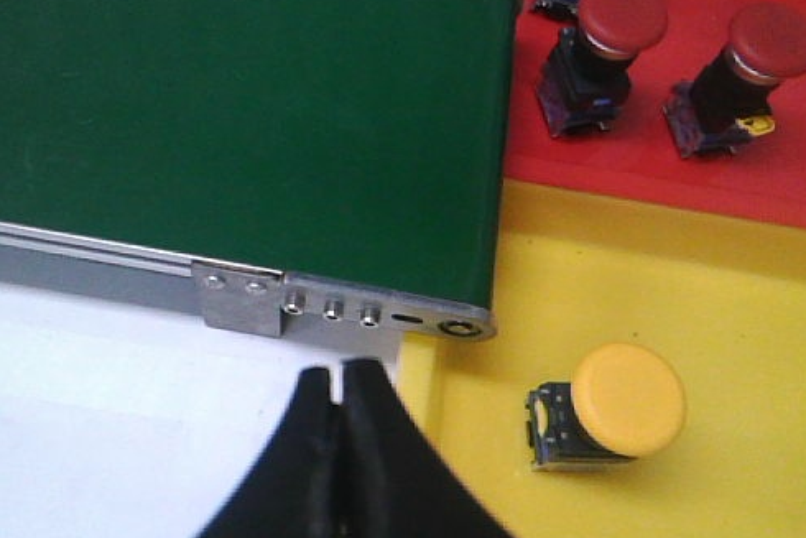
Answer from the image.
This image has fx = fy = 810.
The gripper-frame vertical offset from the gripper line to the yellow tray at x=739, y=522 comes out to 16.3cm down.
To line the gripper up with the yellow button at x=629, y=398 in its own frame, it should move 9.4cm right and 8.4cm down.
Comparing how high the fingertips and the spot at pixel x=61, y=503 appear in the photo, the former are higher.
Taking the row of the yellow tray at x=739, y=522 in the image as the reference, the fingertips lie above it.
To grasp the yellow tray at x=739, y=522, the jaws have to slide right.
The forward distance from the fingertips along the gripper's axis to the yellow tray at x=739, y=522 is 16.6cm.
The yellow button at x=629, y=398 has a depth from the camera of 27.0cm.
